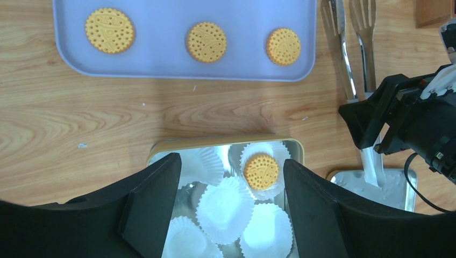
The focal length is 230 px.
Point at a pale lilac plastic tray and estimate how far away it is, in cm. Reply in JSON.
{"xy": [162, 59], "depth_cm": 27.6}
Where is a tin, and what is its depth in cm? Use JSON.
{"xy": [204, 142], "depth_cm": 27.0}
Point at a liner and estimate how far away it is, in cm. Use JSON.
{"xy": [253, 153], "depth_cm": 30.2}
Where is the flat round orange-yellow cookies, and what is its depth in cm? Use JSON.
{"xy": [109, 29], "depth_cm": 25.0}
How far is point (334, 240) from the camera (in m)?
0.074
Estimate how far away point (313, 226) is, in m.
0.092
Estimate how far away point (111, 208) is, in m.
0.067
